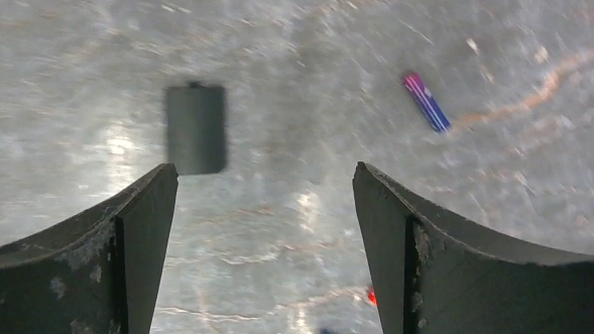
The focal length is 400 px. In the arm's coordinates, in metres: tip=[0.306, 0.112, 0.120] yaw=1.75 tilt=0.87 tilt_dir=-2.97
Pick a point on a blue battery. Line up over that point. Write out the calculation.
Blue battery: pixel (413, 81)
Spot straight below the gripper: (262, 150)
Offset right in the image ~ 0.098 m
Offset up in the image ~ 0.044 m
Image right, in the arm's axes = (cos(yaw), sin(yaw)) = (cos(1.75), sin(1.75)) = (-0.178, 0.984)
Image up, in the arm's axes = (-sin(yaw), cos(yaw)) = (-0.984, -0.178)
Move = offset right * image right + offset up * image up = 0.098 * (-0.178, 0.984) + 0.044 * (-0.984, -0.178) = (-0.061, 0.089) m
Goal = tip + move = (0.306, 0.112) + (-0.061, 0.089) = (0.245, 0.201) m
Length of the move = sqrt((-0.061)**2 + 0.089**2) = 0.108 m
Lined up already (within 0.02 m)? 0.108 >= 0.02, so no
